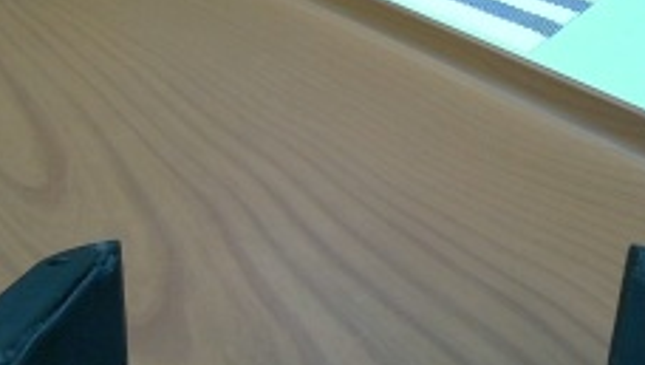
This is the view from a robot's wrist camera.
> What depth would a depth sensor at the camera report for the spot at column 485, row 182?
19 cm.
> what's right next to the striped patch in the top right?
a plain mint green area is right next to the striped patch.
> How far from the camera would you say the spot at column 620, row 360 is?
10 cm.
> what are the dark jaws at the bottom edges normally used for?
gripping and picking things up
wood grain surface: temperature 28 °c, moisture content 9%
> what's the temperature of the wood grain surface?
the wood grain surface is at 28 °c.
> I'd like the distance from the camera to the spot at column 275, row 202.
19 cm.
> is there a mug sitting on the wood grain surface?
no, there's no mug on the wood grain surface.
